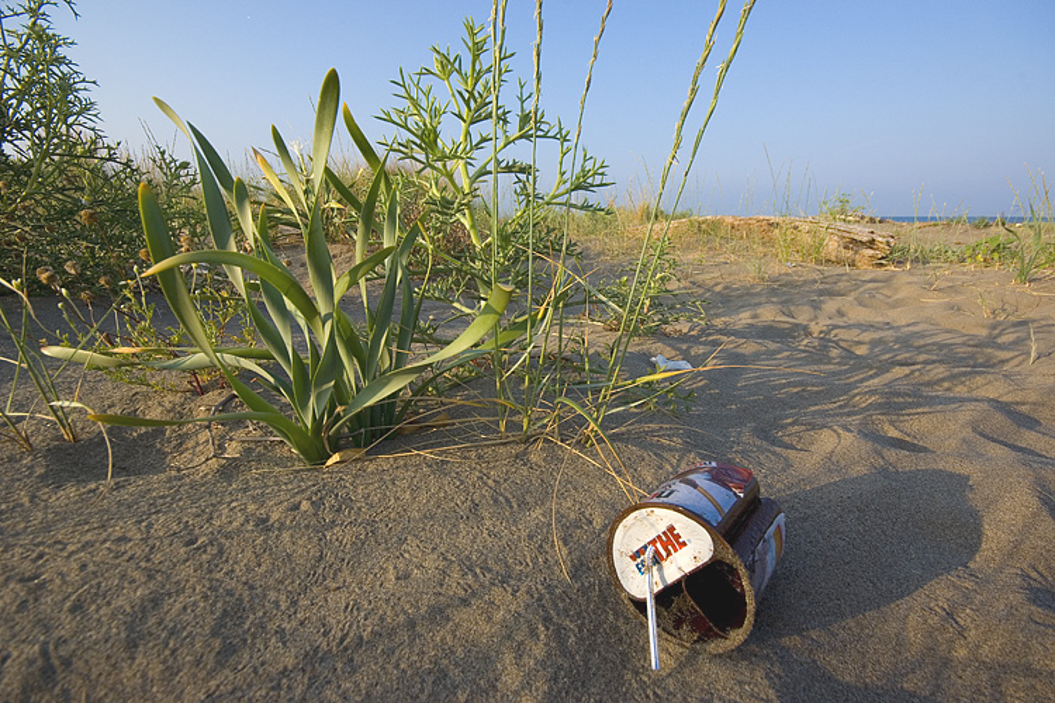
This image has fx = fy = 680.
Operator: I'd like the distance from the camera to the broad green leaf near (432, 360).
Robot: 56.6 cm
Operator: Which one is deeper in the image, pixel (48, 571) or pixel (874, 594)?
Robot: pixel (874, 594)
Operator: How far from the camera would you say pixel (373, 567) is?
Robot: 48.2 cm
